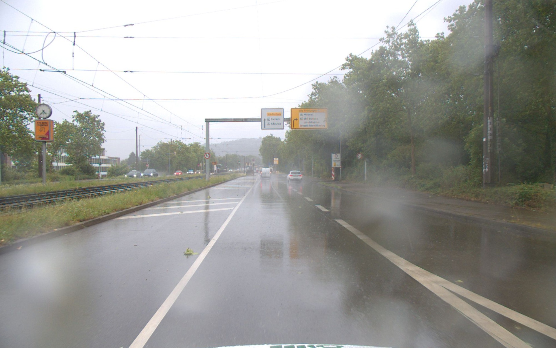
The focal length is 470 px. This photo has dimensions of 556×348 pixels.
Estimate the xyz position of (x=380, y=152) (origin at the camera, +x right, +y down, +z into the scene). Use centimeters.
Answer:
(907, -169, 4351)

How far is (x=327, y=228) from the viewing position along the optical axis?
46111mm

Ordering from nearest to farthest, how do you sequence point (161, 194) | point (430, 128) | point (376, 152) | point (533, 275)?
point (533, 275)
point (161, 194)
point (430, 128)
point (376, 152)

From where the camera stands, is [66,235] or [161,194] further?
[161,194]

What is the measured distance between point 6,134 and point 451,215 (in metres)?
52.3

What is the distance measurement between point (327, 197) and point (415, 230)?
34.0 metres

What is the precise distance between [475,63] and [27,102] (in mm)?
50519

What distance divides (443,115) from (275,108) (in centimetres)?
1558

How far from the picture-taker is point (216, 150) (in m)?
45.7

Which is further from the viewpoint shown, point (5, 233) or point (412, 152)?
point (412, 152)

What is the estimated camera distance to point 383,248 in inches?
373

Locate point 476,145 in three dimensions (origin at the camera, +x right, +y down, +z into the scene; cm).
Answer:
(990, -126, 2389)

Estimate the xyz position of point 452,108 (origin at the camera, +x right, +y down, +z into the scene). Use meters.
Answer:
(15.21, -5.31, 41.81)

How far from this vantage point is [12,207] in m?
12.0

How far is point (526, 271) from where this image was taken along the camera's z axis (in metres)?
7.40

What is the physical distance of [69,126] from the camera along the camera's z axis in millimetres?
69230

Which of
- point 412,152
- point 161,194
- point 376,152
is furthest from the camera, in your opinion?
point 376,152

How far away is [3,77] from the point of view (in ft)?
185

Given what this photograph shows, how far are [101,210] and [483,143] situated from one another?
60.6 feet

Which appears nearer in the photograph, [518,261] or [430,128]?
[518,261]

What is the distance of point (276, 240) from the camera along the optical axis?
45976mm

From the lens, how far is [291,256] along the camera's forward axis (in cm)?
4598

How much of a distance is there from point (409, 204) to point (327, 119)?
26.2 m
